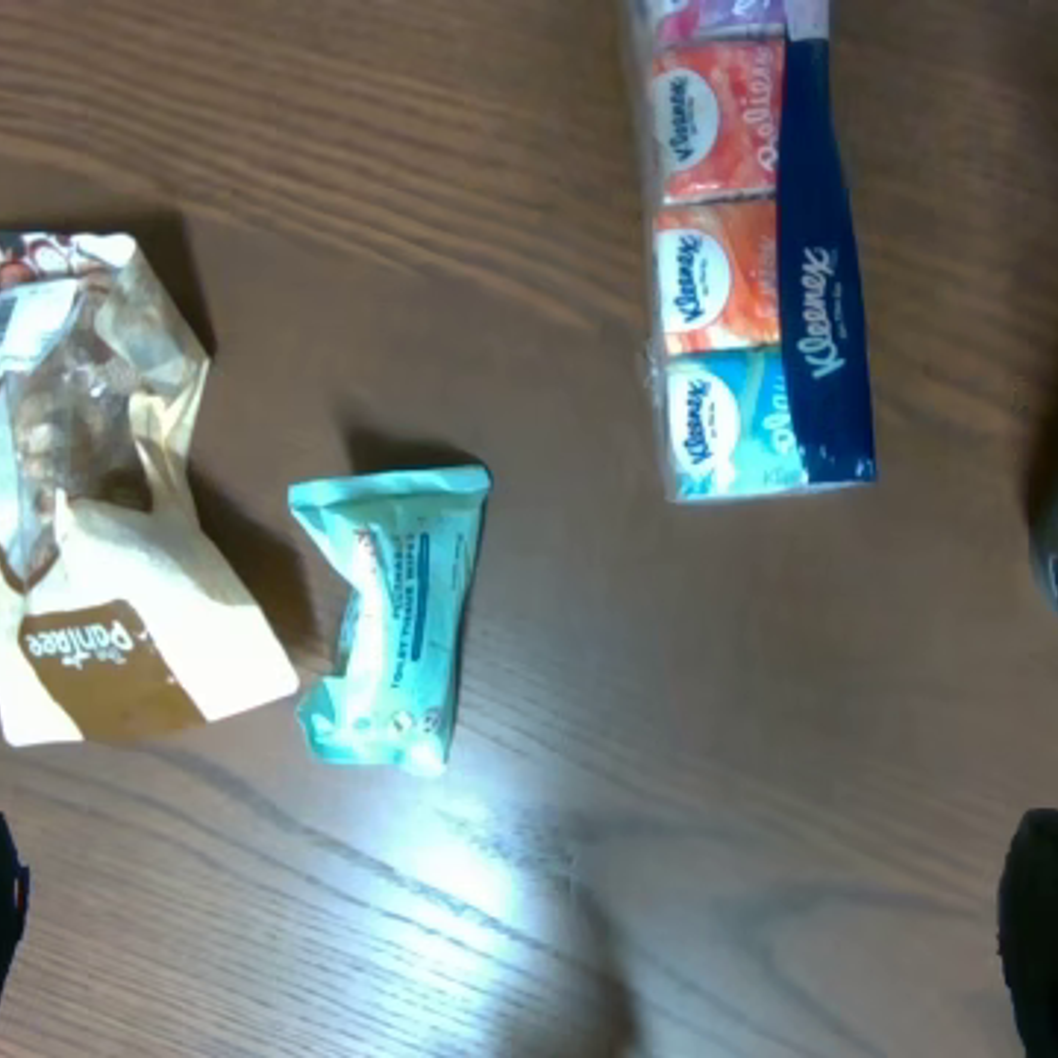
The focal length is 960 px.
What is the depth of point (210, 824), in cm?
43.1
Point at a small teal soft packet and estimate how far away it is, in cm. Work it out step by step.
Location: (389, 524)
Endpoints: (389, 474), (389, 762)
Size in pixels = 762 − 474 = 288 px
Actual size ≈ 11.7 cm
Distance from the camera = focal length × actual size ÷ size in pixels = 960 × 11.7 ÷ 288 = 39.0 cm
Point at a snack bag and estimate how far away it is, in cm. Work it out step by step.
Location: (121, 627)
Endpoints: (16, 233), (157, 734)
Size in pixels = √((157 − 16)² + (734 − 233)²) = 520 px
Actual size ≈ 22.6 cm
Distance from the camera = focal length × actual size ÷ size in pixels = 960 × 22.6 ÷ 520 = 41.7 cm
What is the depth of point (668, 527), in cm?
40.3
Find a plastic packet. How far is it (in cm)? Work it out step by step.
Location: (753, 277)
Endpoints: (651, 252), (854, 237)
Size in pixels = √((854 − 651)² + (252 − 237)²) = 204 px
Actual size ≈ 7.1 cm
Distance from the camera = focal length × actual size ÷ size in pixels = 960 × 7.1 ÷ 204 = 33.4 cm
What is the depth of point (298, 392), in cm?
41.9
